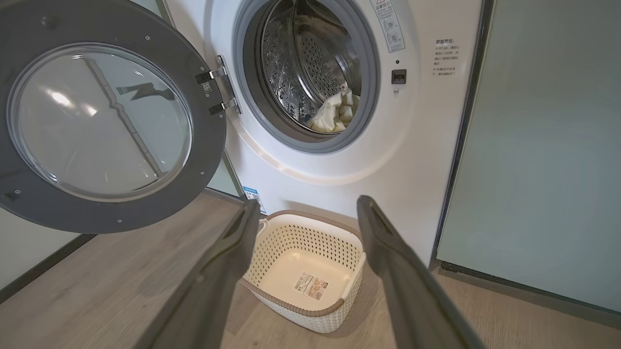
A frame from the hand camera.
<question>Depth estimate for the spot at pixel <203, 298>, please.</question>
<answer>66 mm.</answer>
<question>How far back from the spot at pixel <553, 75> is the spot at pixel <274, 123> along the optical axis?</question>
<answer>326 mm.</answer>
<question>is the spot at pixel <542, 13> closer than 110 mm to the camera
(yes/no)</question>
<answer>No.</answer>
<question>Quick one: depth of the spot at pixel <165, 96>?</question>
<answer>483 mm.</answer>
<question>From where this photo was taken, how far away is the spot at pixel <236, 107>?</question>
<answer>599 mm.</answer>
<question>Work out how far the spot at pixel <78, 72> is from the camera's viewpoint.</question>
<answer>382 mm.</answer>
<question>Find the real distance, not the image one, between the spot at pixel <274, 123> and the spot at pixel <236, 107>.</question>
<answer>109 mm.</answer>
